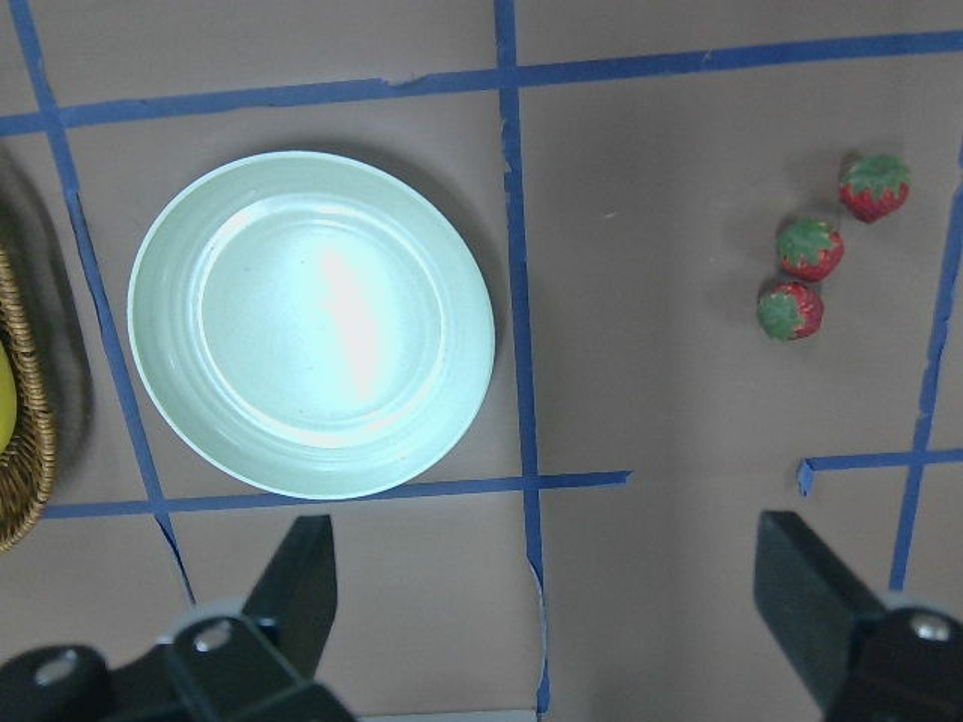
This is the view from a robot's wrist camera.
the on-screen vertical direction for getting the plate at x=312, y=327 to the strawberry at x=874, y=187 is up
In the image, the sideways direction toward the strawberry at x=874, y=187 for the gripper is right.
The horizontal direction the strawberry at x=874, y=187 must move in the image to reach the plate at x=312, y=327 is left.
